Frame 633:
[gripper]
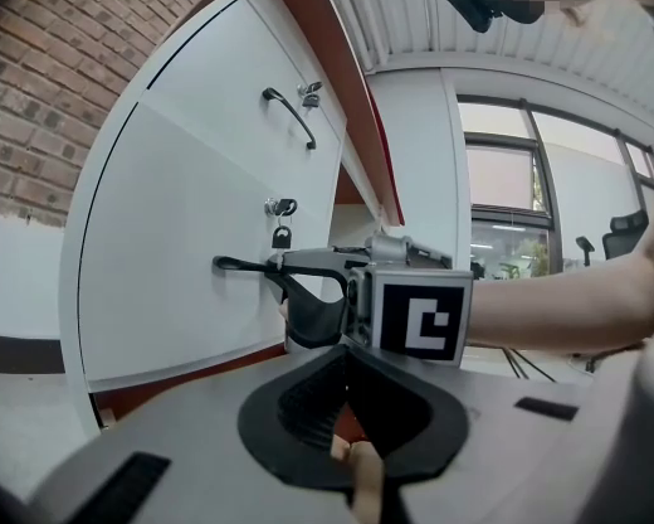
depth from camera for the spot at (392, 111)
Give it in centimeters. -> 145
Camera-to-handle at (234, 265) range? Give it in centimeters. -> 16
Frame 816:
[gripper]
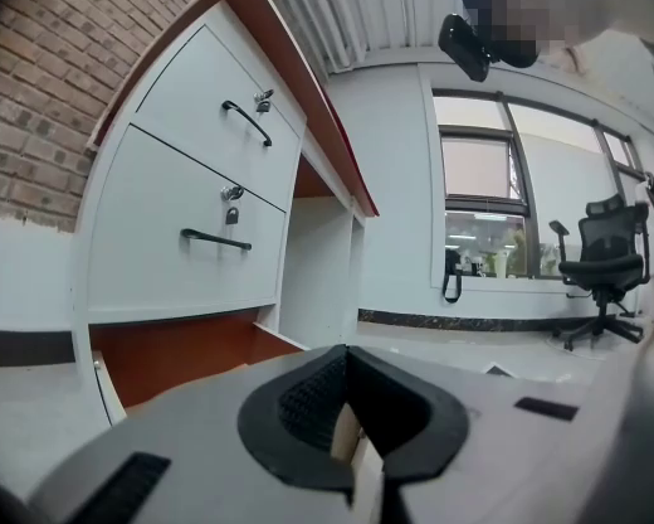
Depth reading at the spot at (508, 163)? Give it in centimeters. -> 132
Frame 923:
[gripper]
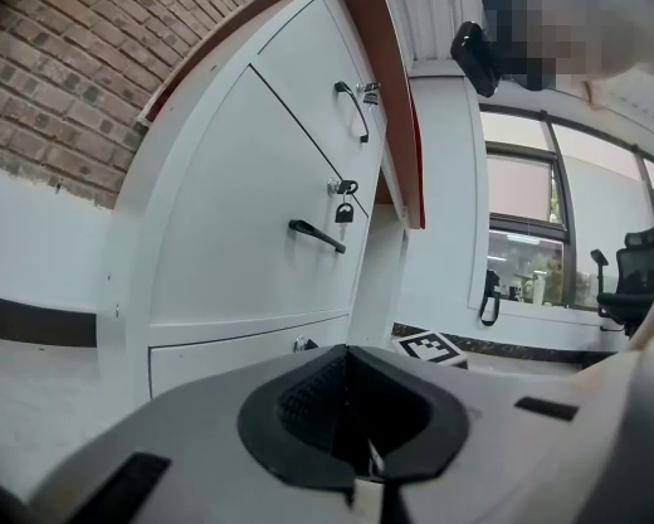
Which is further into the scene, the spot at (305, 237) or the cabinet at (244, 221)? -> spot at (305, 237)
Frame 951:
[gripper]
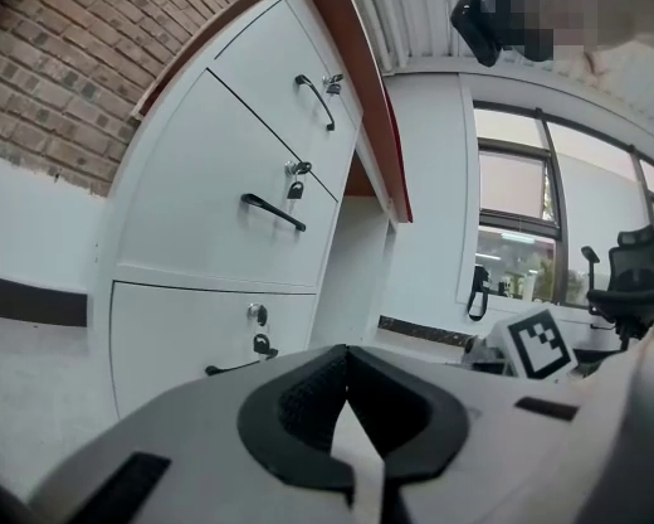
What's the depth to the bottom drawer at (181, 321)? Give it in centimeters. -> 15
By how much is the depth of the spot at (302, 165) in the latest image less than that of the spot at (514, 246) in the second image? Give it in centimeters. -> 103
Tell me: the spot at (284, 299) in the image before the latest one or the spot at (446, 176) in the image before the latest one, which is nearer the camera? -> spot at (284, 299) in the image before the latest one
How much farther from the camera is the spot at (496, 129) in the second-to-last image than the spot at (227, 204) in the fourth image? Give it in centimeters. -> 118
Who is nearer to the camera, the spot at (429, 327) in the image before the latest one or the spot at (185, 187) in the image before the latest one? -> spot at (185, 187) in the image before the latest one
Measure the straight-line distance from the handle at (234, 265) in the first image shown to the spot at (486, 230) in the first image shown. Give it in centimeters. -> 187
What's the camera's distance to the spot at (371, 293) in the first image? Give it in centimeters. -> 11
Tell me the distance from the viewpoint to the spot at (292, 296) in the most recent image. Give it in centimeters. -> 30
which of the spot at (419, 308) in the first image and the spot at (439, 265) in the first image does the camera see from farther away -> spot at (439, 265) in the first image
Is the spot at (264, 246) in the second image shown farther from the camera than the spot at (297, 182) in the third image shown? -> Yes.
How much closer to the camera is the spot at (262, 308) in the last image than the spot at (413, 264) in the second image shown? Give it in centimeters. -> 104
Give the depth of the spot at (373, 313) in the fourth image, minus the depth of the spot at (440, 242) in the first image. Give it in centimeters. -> -16
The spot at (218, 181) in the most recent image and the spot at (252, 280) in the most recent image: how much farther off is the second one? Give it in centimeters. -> 6
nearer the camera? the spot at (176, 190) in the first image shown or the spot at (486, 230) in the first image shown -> spot at (176, 190) in the first image shown
